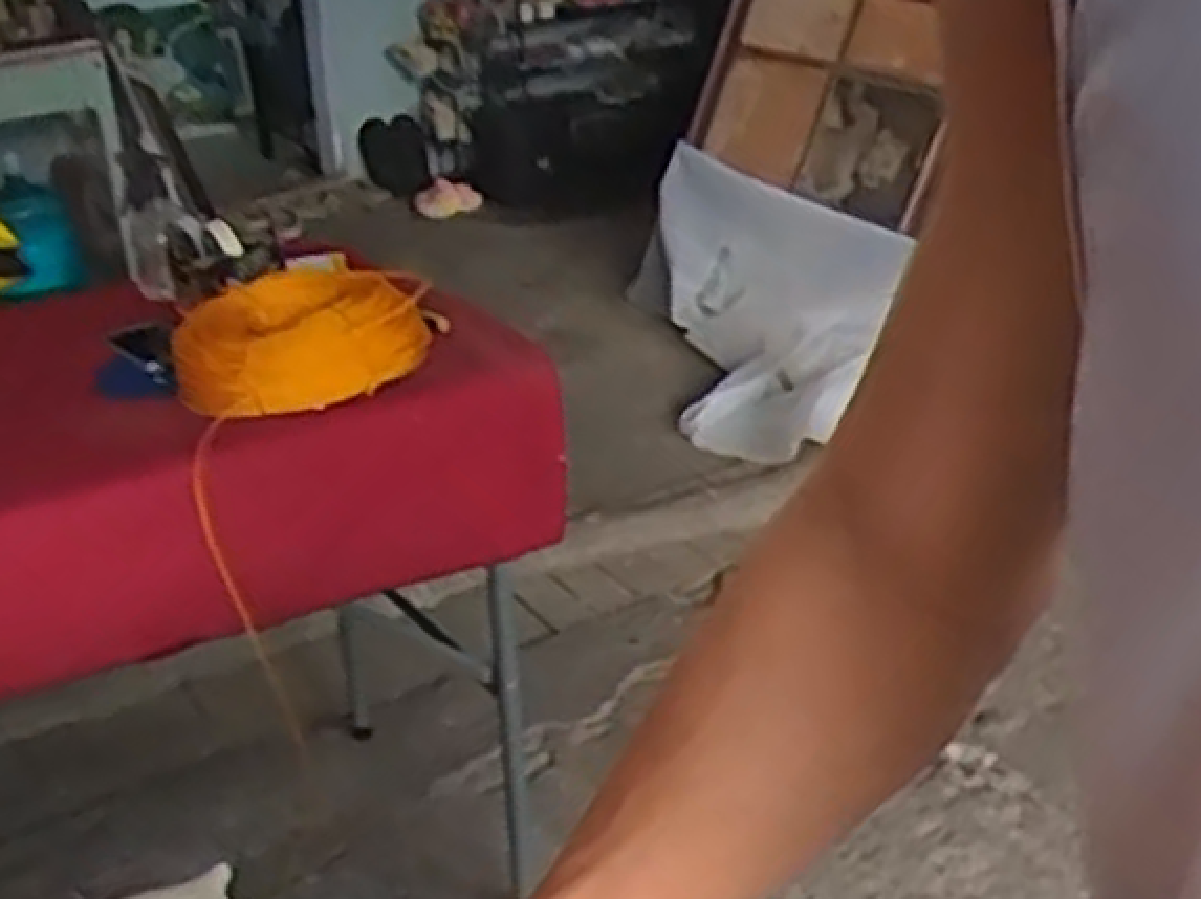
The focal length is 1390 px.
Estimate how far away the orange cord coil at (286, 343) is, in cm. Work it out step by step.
Edges: (171, 360), (429, 323)
Actual size ~ 25.4 cm
Size in pixels = sqrt((429 - 171)**2 + (360 - 323)**2) = 261 px
Depth = focal length * actual size / size in pixels = 1390 * 25.4 / 261 = 135.3 cm
